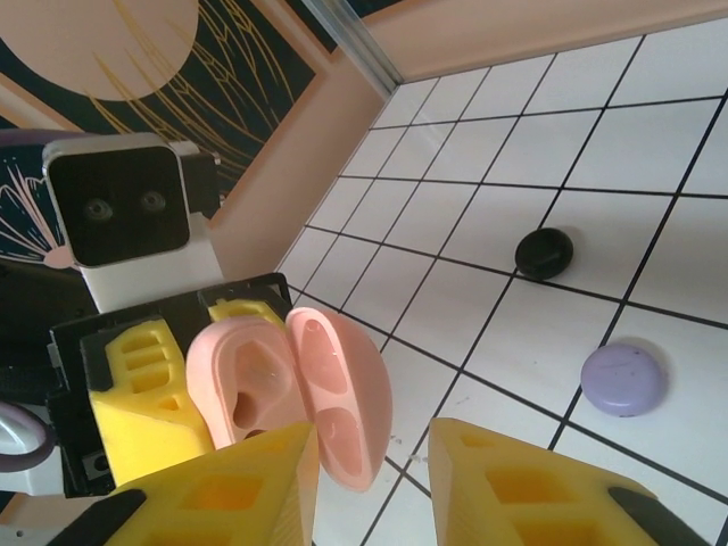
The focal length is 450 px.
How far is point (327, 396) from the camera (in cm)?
10.8
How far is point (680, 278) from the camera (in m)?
0.318
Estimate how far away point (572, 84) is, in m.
0.496
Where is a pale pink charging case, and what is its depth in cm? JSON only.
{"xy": [258, 375], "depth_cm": 11.1}
